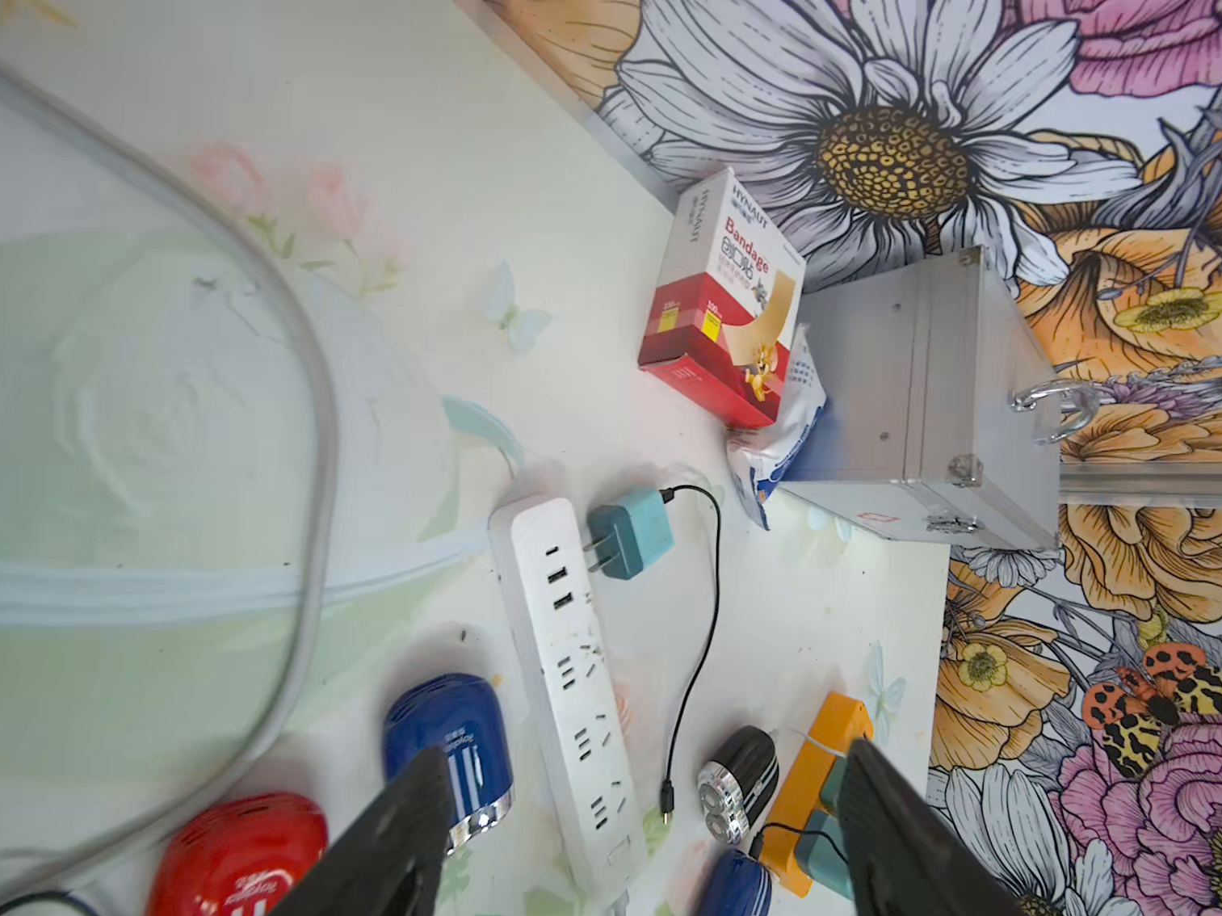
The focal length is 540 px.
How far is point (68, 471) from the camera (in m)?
0.186
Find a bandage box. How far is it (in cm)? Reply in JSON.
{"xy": [730, 280], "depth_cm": 36.1}
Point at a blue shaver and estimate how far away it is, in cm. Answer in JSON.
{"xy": [445, 715], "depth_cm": 24.5}
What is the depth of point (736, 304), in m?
0.366
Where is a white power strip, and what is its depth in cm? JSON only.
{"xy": [536, 547], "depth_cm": 28.3}
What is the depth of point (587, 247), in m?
0.338
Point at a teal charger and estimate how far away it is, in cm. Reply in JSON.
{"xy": [628, 523], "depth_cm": 32.4}
